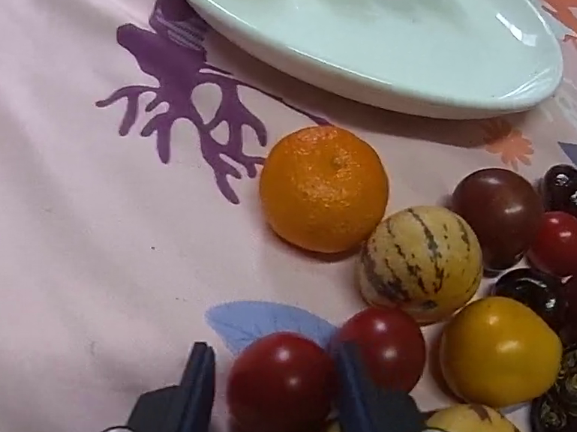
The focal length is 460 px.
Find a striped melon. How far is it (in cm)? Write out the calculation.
Pixel: (420, 263)
Edges: (404, 311), (442, 208)
Apparent size = √((442 - 404)² + (311 - 208)²) = 110 px
Physical size ≈ 3.4 cm
Distance from the camera = focal length × physical size / apparent size = 460 × 3.4 / 110 = 14.2 cm
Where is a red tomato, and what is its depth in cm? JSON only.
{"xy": [282, 382], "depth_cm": 11.7}
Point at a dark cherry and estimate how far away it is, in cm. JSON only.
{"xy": [528, 286], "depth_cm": 15.0}
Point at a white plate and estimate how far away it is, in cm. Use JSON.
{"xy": [466, 49], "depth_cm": 25.5}
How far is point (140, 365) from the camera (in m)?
0.135
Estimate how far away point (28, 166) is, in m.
0.164
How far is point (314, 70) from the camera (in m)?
0.175
